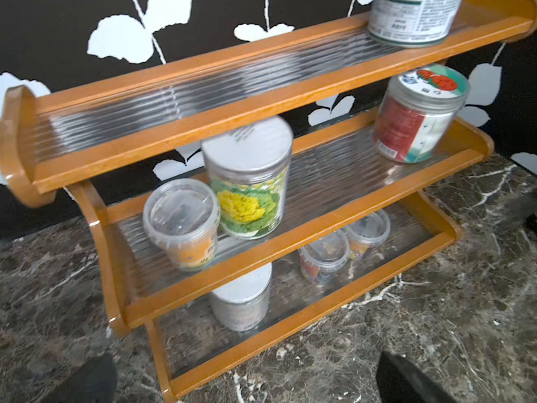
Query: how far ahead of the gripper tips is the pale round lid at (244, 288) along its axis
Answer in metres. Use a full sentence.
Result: To be level with the pale round lid at (244, 288), the gripper must still advance 0.175 metres.
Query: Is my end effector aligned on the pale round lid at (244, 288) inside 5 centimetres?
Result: No.
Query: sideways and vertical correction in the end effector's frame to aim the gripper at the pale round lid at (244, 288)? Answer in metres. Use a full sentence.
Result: To center the pale round lid at (244, 288) on the tool axis, the gripper moves 0.003 metres to the left and 0.120 metres down.
